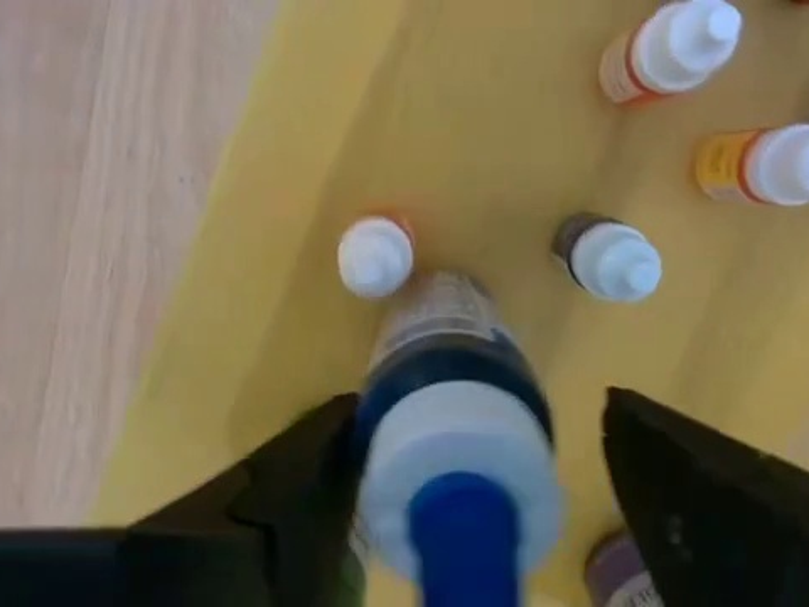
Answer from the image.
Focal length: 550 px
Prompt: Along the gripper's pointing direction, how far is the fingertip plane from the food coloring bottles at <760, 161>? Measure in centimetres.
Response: 3.5cm

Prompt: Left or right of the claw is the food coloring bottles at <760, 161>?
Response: right

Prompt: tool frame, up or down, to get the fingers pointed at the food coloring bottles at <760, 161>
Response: up

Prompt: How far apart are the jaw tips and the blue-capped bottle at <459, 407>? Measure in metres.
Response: 0.033m

